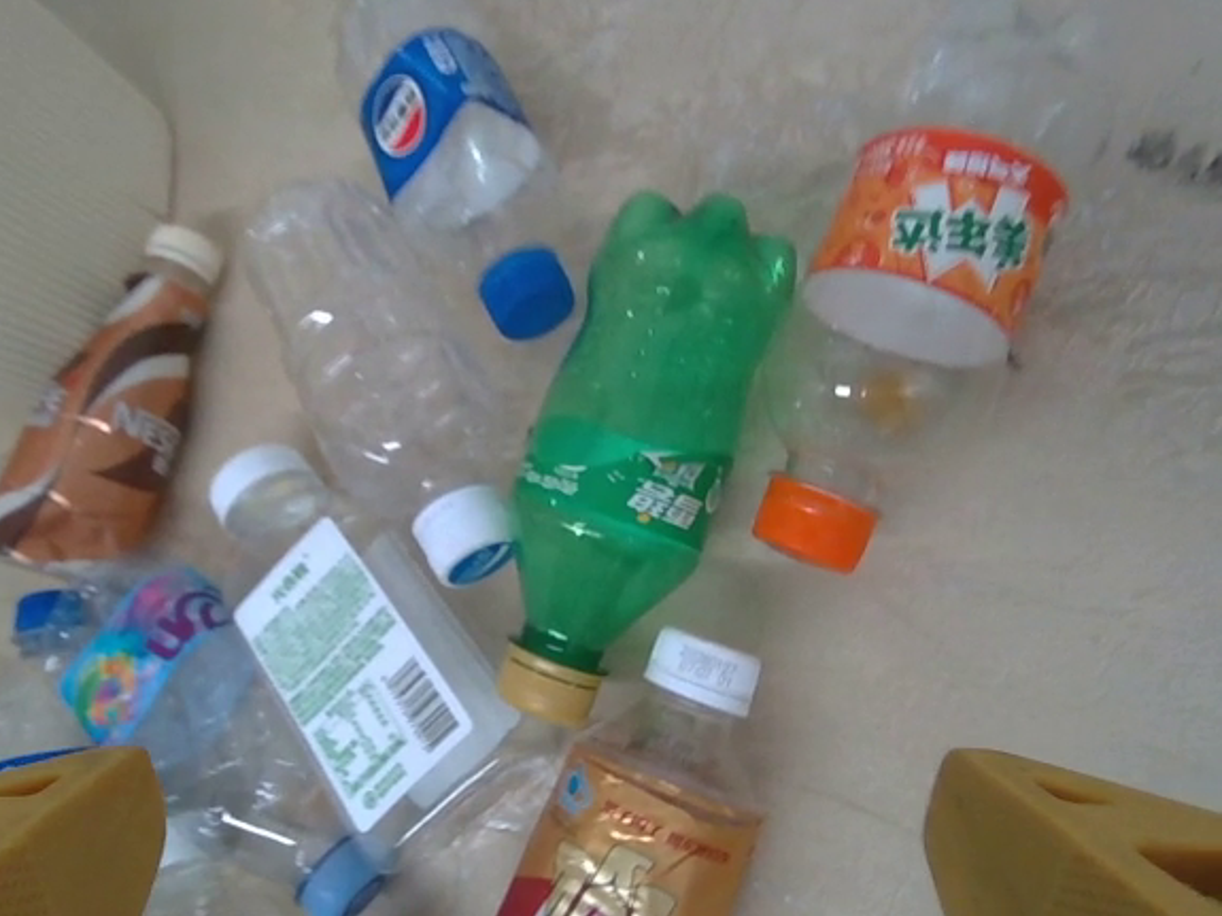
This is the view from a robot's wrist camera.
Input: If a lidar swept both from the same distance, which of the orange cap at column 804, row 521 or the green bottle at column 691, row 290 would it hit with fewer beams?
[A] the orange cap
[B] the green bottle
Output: A
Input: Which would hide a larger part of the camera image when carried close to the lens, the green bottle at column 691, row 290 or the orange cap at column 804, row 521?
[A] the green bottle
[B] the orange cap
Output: A
